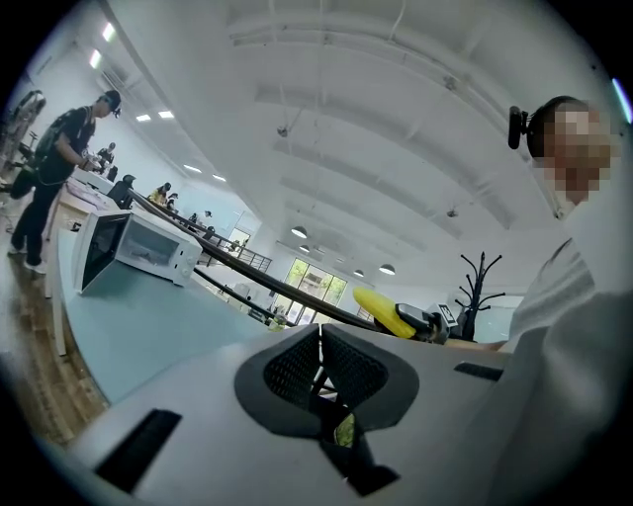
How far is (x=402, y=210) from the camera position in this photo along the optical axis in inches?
138.17

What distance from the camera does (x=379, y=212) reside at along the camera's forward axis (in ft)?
13.157

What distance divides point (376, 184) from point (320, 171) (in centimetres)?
142.7

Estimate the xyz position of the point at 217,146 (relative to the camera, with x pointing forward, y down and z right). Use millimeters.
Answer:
(2034, -1884, -1785)

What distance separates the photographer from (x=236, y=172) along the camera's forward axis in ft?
9.570

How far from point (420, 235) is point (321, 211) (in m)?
3.311

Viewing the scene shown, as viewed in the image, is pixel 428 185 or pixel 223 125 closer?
pixel 223 125

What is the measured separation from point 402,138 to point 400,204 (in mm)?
1785

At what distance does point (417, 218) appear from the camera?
347.1cm

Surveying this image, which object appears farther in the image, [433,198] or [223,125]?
[433,198]

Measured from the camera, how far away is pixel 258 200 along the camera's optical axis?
4.451m

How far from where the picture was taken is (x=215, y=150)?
2.062 meters

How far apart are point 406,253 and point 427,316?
5.652 m

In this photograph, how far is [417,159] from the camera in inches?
85.11

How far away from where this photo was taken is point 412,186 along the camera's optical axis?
2769 millimetres

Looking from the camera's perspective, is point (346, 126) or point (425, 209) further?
point (425, 209)

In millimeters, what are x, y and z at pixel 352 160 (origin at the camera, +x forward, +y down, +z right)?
(2940, -2021, 762)

